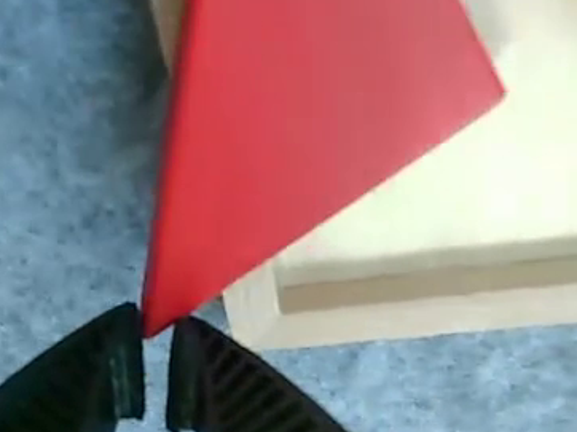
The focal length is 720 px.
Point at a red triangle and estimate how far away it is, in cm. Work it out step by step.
Position in the image: (313, 50)
Edges: (175, 63), (489, 108)
Size in pixels = √((489 - 175)² + (108 - 63)²) = 317 px
Actual size ≈ 5.1 cm
Distance = focal length × actual size / size in pixels = 720 × 5.1 / 317 = 11.6 cm
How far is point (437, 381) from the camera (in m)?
0.154
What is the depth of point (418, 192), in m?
0.127
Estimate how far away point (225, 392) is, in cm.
10.3
